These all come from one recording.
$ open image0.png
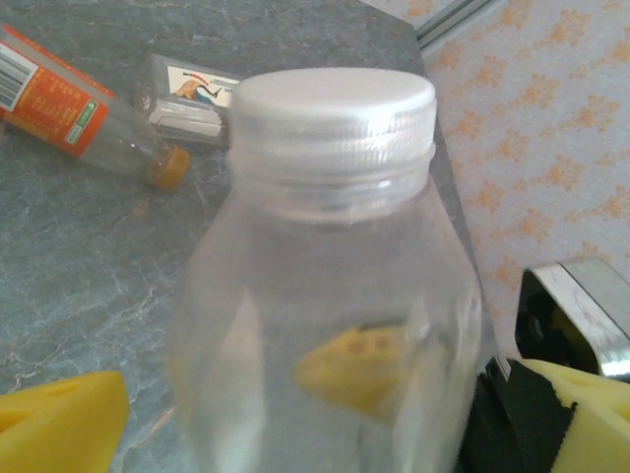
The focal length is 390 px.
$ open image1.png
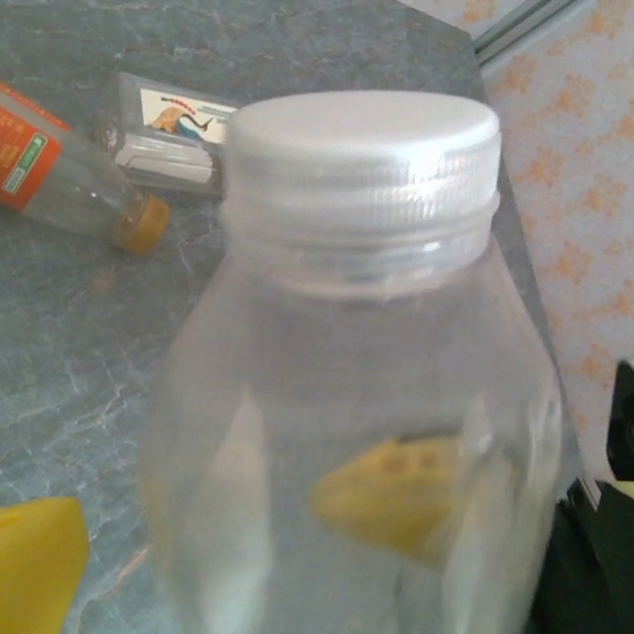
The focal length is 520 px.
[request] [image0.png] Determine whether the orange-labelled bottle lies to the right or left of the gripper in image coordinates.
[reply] left
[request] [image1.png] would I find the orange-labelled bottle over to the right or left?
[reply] left
